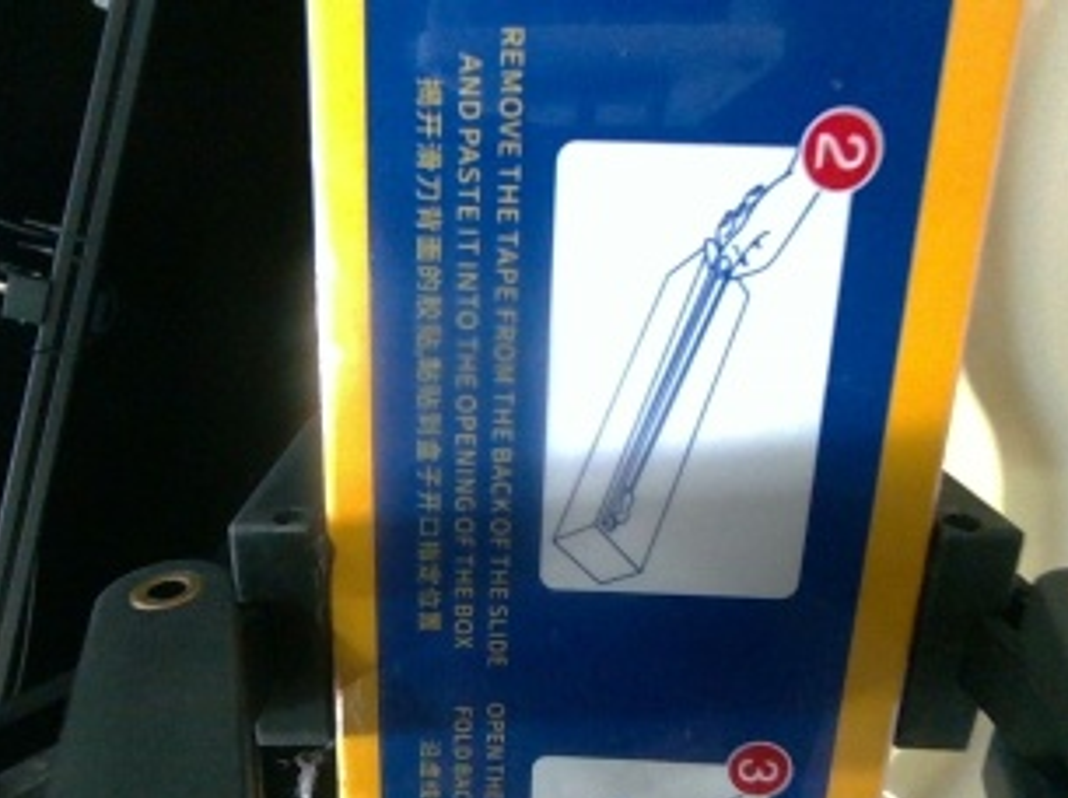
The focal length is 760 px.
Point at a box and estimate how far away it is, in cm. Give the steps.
Position in the image: (653, 190)
Edges: (323, 420), (943, 420)
Apparent size = 943 - 323 = 620 px
Real size: about 5.8 cm
Depth = focal length * real size / apparent size = 760 * 5.8 / 620 = 7.1 cm
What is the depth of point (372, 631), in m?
0.077
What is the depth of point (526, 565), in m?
0.075
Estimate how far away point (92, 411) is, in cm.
81.9
